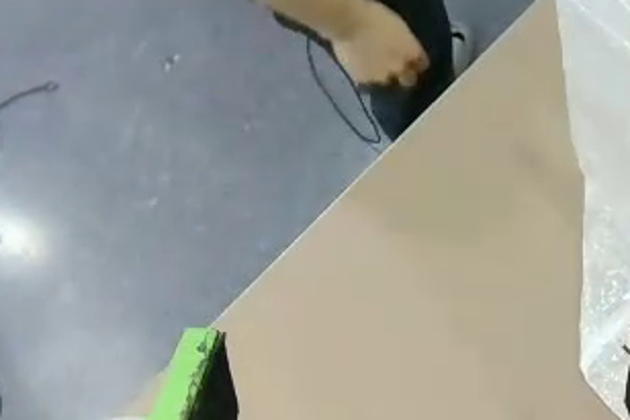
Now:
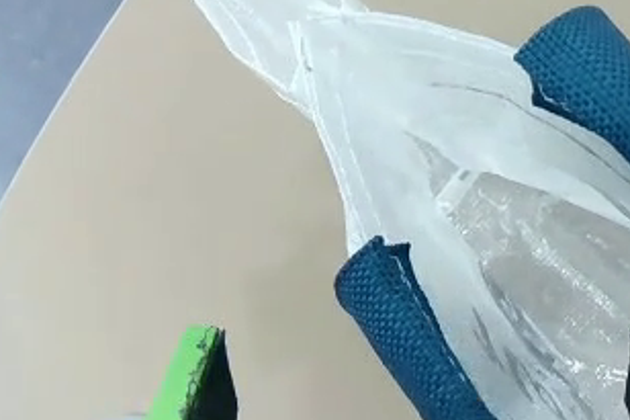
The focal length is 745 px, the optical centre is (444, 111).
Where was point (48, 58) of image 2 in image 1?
[213, 226]
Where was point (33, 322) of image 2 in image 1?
[276, 373]
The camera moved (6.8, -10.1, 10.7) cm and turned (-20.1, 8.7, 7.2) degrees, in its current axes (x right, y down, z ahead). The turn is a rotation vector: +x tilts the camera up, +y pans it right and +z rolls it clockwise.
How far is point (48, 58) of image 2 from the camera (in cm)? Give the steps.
In image 1: (213, 226)
Lens distortion: too large to triangulate
Depth: about 132.6 cm
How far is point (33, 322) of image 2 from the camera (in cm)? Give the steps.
In image 1: (276, 373)
Lens distortion: too large to triangulate
Depth: about 38.3 cm
